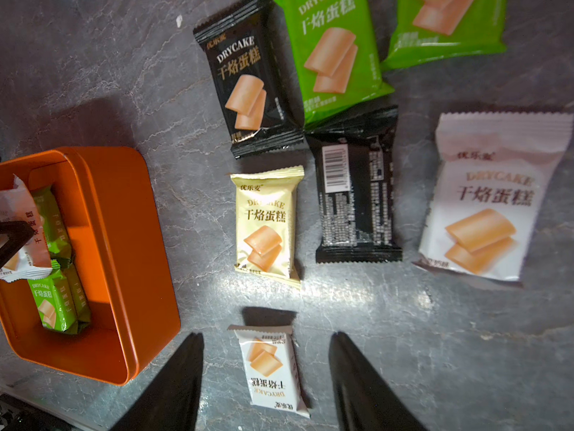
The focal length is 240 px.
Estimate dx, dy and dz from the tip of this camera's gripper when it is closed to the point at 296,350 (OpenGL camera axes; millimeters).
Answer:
(16, -56, -112)

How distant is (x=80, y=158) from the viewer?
155 mm

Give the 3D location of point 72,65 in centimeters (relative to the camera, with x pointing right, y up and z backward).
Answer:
(-20.1, 13.1, -20.4)

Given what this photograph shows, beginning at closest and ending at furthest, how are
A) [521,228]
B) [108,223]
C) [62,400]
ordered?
[521,228] → [108,223] → [62,400]

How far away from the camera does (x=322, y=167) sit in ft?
0.502

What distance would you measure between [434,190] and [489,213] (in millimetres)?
27

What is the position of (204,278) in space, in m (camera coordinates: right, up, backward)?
(-0.077, -0.054, -0.217)

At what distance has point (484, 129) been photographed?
0.440ft

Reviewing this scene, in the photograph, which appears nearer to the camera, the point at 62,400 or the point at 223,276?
the point at 223,276

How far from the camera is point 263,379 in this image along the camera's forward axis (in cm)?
20.5

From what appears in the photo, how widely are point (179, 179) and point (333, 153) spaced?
131 mm

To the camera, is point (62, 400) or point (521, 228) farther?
point (62, 400)

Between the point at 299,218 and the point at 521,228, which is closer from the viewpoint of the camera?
the point at 521,228

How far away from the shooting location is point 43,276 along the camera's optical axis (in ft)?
0.685

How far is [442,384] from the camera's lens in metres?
0.181

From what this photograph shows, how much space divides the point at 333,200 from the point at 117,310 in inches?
6.92

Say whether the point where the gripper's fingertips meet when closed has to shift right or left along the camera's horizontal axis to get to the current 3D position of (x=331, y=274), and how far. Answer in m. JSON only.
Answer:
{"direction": "right", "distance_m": 0.041}

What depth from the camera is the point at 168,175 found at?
20.3 cm

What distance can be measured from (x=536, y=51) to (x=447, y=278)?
0.391ft

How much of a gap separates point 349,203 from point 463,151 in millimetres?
62

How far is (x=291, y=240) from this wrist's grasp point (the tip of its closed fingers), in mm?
83

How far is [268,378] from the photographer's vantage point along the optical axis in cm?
20.3

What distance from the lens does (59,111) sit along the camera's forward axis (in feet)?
0.723

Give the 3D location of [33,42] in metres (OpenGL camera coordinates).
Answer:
(-0.250, 0.159, -0.211)

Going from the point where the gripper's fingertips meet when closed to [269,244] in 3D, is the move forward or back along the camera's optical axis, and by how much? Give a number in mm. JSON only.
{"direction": "forward", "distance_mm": 80}

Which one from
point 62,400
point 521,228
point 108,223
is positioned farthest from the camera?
point 62,400

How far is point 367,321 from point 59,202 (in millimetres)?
330
